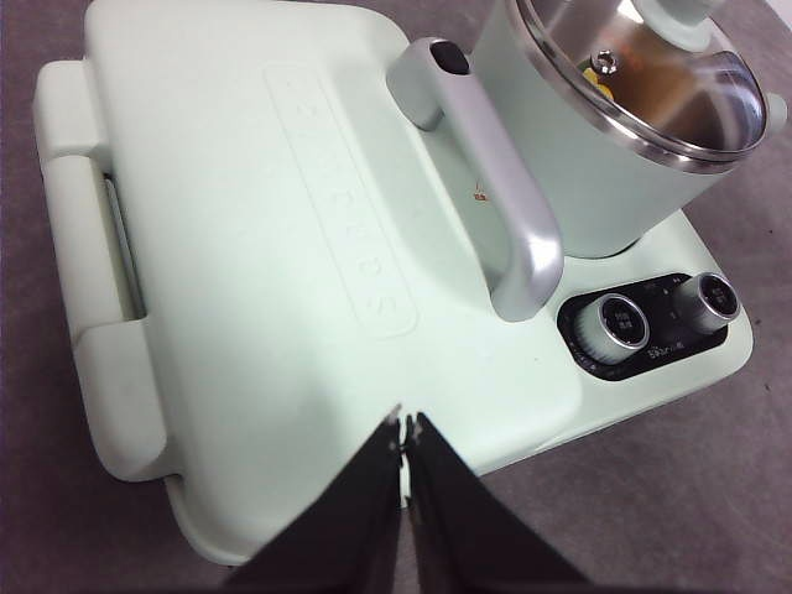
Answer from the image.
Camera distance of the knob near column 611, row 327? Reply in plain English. The knob near column 611, row 327 has a depth from the camera of 288 millimetres.
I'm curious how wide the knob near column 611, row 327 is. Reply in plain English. From the image, the width of the knob near column 611, row 327 is estimated at 37 millimetres.
